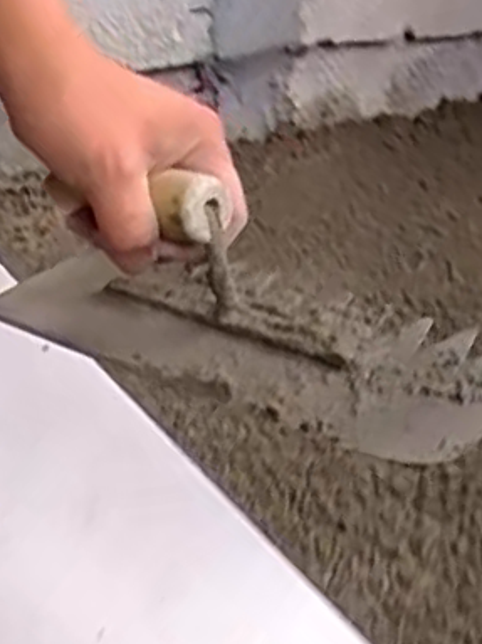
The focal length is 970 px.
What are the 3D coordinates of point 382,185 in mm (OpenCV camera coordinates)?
(159, -153, 1076)

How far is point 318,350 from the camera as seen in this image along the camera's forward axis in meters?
0.413

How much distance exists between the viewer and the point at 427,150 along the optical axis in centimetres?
120.7

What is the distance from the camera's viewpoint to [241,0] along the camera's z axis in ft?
3.260

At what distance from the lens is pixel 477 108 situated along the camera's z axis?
52.49 inches

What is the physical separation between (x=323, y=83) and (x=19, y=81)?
0.780 metres

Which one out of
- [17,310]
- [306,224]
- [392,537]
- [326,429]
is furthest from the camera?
[306,224]

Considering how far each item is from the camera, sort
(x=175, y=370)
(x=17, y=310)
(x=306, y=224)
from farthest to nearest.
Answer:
(x=306, y=224) → (x=17, y=310) → (x=175, y=370)

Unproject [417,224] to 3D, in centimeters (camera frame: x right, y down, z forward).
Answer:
(18.6, -10.3, 100.8)

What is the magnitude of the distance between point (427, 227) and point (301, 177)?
155 millimetres

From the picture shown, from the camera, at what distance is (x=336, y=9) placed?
1.081 m

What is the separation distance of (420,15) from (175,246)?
2.746 feet

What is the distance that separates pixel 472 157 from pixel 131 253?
32.93 inches

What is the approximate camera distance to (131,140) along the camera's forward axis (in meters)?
0.417

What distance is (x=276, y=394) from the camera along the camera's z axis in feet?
1.295

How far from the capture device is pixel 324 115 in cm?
119.1

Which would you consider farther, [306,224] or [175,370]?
[306,224]

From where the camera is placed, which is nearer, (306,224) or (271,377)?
(271,377)

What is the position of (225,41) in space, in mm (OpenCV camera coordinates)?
(-16, -296, 1008)

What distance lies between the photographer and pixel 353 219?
1007mm

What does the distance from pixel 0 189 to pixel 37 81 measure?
58.1 cm

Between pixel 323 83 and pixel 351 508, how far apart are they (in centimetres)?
64.5

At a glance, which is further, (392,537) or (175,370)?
(392,537)
